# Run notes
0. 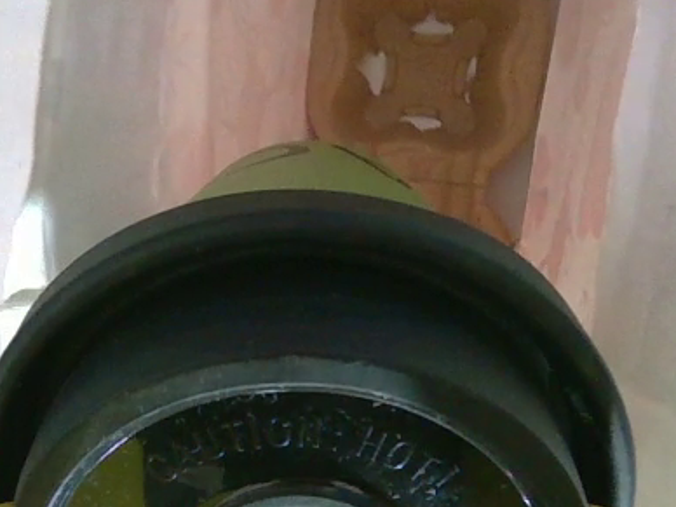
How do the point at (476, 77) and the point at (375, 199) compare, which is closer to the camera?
the point at (375, 199)

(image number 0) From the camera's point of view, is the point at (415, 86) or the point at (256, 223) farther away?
the point at (415, 86)

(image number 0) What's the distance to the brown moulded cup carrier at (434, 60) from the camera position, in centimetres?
33.8 centimeters

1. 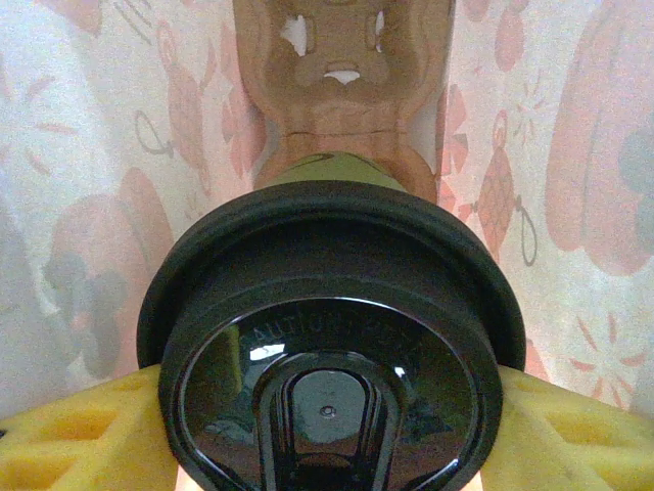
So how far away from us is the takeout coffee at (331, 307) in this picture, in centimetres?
6.9 centimeters

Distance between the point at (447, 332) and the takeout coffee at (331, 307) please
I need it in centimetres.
2.1 centimeters

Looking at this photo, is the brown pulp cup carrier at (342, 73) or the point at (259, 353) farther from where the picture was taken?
the brown pulp cup carrier at (342, 73)

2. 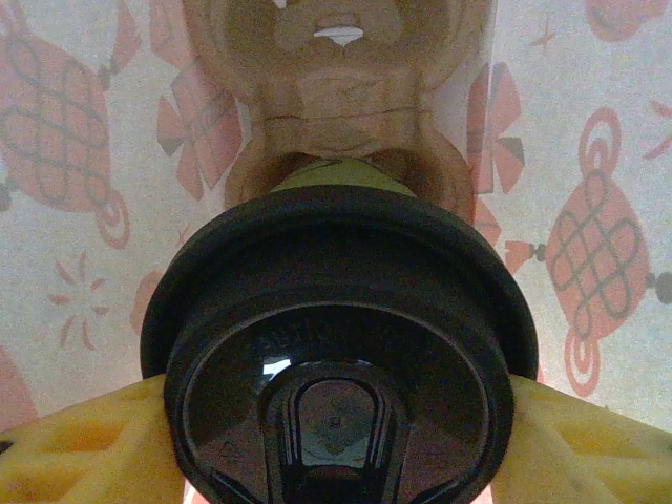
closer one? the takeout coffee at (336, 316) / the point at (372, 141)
the takeout coffee at (336, 316)

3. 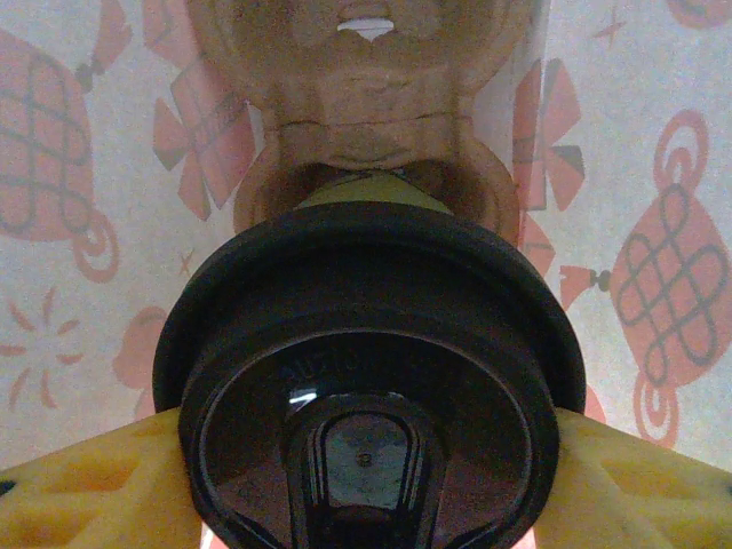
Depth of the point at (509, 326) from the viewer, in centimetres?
7.6 centimeters

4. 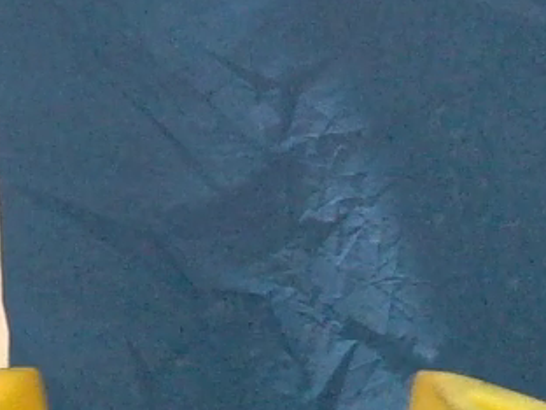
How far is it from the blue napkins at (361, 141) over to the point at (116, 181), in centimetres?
6.9 centimeters

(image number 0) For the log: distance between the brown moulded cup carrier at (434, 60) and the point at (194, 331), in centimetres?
29.2 centimeters

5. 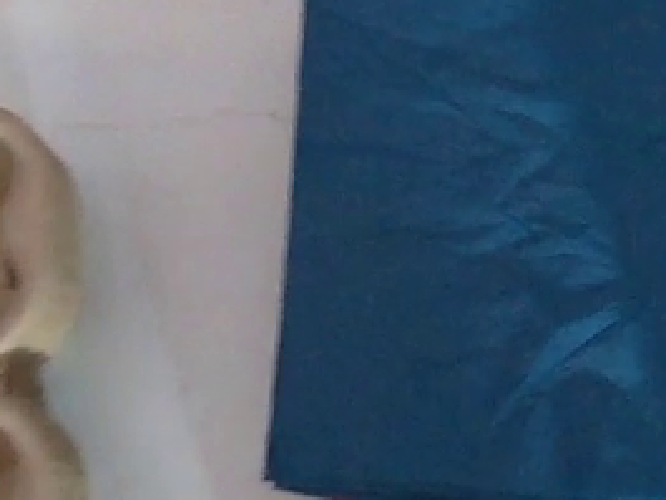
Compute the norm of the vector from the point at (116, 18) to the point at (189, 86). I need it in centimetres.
5.2 centimeters

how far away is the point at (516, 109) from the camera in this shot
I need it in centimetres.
33.6 centimeters

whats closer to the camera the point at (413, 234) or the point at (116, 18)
the point at (413, 234)

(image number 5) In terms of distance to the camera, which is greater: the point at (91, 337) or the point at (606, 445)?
the point at (91, 337)

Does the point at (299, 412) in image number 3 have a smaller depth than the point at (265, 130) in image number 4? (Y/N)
Y

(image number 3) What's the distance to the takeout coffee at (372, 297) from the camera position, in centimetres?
6.8 centimeters

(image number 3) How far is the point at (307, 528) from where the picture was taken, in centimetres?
8.2 centimeters

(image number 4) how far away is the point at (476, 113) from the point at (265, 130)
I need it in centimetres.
5.6 centimeters

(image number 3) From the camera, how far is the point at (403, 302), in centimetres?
6.8 centimeters

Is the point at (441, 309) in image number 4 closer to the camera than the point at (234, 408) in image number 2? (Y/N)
N

